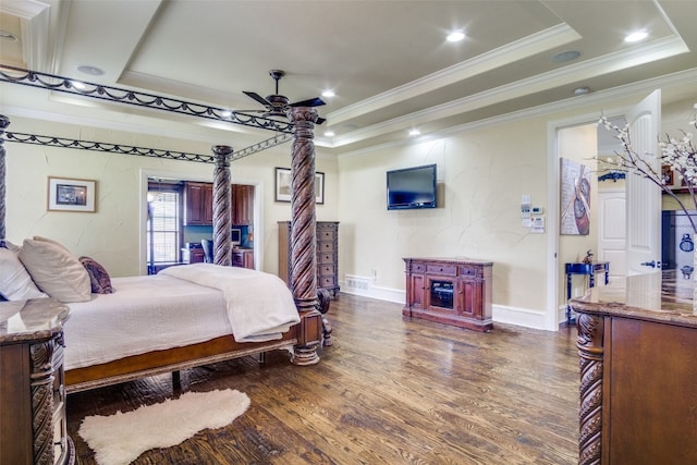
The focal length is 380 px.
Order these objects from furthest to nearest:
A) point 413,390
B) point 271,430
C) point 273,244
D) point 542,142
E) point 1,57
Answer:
1. point 273,244
2. point 542,142
3. point 1,57
4. point 413,390
5. point 271,430

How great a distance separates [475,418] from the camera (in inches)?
95.0

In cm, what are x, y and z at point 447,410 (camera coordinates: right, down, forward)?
(65, 118, 253)

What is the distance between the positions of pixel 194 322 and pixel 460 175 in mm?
4011

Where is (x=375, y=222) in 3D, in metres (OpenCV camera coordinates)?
(0.47, -0.17, 6.76)

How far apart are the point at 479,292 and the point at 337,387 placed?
8.01ft

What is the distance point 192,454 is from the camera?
2014 mm

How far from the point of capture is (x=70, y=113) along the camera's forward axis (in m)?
4.88

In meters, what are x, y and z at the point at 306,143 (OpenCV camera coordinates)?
(-0.38, -0.81, 3.47)

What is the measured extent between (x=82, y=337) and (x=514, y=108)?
474cm

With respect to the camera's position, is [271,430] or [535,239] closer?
[271,430]

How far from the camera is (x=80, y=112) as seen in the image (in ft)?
15.9

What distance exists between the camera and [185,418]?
238 centimetres

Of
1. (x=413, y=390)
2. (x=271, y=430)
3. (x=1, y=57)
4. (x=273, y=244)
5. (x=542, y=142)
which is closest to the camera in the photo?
(x=271, y=430)

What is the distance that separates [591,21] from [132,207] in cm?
563

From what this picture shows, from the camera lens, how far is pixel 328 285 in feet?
21.8

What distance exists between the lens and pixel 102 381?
2477mm

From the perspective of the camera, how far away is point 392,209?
20.4 ft

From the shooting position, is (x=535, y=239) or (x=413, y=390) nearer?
(x=413, y=390)

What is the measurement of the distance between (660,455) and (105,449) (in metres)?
2.47

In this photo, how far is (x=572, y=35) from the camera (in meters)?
3.16

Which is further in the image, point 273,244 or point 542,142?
point 273,244

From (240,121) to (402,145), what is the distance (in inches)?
132
